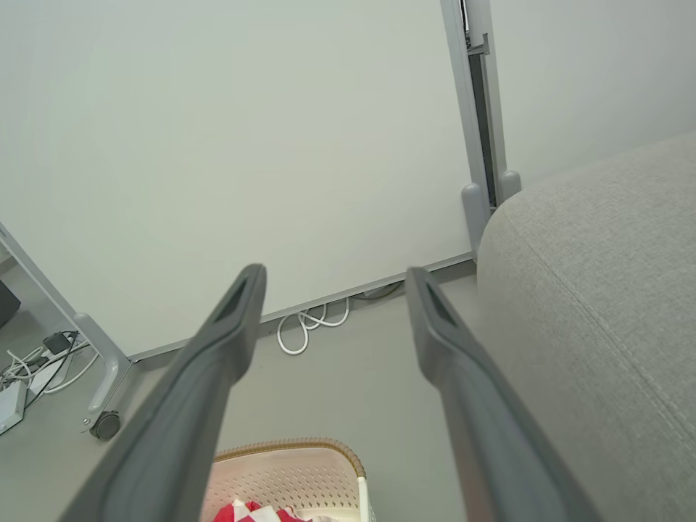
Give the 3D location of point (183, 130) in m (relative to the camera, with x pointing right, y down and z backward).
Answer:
(-0.303, -0.240, -0.636)

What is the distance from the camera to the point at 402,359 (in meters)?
0.727

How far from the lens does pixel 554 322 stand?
0.299 meters

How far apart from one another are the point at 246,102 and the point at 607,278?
59.3cm

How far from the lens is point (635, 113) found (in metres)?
0.672

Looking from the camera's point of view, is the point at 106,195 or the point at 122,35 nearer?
the point at 122,35

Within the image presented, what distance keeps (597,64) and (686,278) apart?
0.569 metres

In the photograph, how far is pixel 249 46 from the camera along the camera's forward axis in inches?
22.64

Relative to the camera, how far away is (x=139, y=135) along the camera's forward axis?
0.634 meters

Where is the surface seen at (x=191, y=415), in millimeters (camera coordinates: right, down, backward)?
(-29, 28, -64)

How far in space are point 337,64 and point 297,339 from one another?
23.85 inches

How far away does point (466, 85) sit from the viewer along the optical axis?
632mm

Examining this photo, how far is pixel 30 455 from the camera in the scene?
824mm

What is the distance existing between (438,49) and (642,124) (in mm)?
442

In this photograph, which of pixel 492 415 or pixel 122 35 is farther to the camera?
pixel 122 35

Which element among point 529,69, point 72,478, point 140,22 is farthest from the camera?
point 72,478

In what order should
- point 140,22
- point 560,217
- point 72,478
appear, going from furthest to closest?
point 72,478 > point 140,22 > point 560,217

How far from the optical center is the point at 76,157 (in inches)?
25.37

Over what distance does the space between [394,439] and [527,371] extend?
32.2cm

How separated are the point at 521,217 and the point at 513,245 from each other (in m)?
0.040

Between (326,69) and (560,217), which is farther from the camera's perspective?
(326,69)

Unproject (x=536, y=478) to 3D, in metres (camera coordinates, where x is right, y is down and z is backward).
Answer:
(0.028, 0.033, -0.053)

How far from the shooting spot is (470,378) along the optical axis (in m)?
0.070
